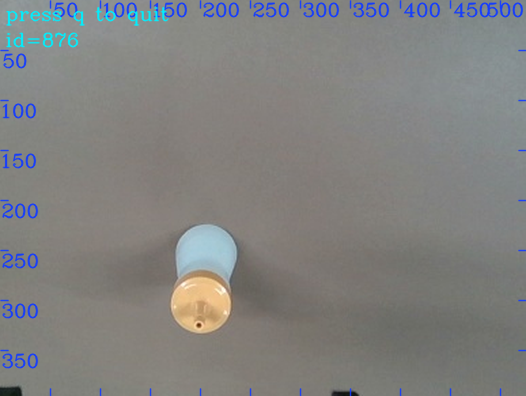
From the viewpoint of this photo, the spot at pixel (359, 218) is 61.7 centimetres away.
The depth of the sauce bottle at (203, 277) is 45.9 centimetres.
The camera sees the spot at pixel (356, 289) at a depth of 63.3 centimetres.
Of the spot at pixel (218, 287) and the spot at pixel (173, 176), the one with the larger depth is the spot at pixel (173, 176).
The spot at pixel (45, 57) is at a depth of 55.6 centimetres.
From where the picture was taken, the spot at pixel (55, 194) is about 58.5 centimetres away.
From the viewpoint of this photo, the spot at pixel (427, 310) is 64.5 centimetres away.
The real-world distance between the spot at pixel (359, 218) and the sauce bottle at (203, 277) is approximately 23.1 centimetres.
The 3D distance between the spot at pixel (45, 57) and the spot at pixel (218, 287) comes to 32.0 centimetres.
